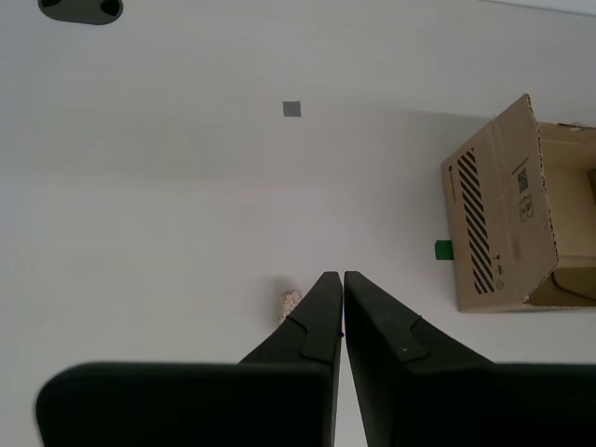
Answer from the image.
Question: Please tell me the depth of the surface at (484, 113) as seen from the camera. (Unit: m) Round it.
Answer: 0.51

Question: What's the straight distance from the box at (503, 214) over to the surface at (527, 188), in m? Round it.
Answer: 0.04

Question: how about the surface at (407, 66), is it farther than 0.9 m from the camera
Yes or no?
Answer: No

Question: Camera-to-box at (503, 214) range, in m? Round it.
Answer: 0.37

Question: Could you tell me how far apart the surface at (581, 342) and the surface at (484, 113) really are, in m? Round it.
Answer: 0.32

Question: If I'm looking through this camera, how far away is the surface at (561, 311), in m? Round it.
Answer: 0.45

